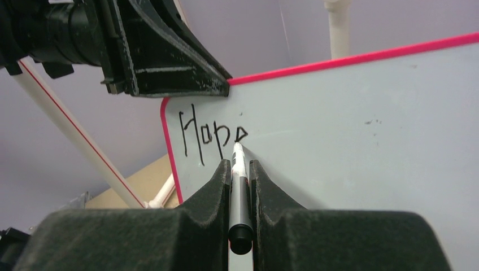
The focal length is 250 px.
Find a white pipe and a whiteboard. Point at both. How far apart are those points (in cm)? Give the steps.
White pipe: pixel (29, 79), depth ≈ 30.6 cm
Whiteboard: pixel (356, 125), depth ≈ 15.9 cm
Difference across the image ≈ 35.1 cm
Depth difference = 30.6 − 15.9 = 14.7 cm
Distance = √(difference across the image² + depth difference²) = √(35.1² + 14.7²) = 38.1 cm
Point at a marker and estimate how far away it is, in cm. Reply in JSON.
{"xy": [240, 232], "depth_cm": 8.9}
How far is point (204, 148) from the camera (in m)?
0.241
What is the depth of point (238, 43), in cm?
71.3
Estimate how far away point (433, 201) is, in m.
0.145
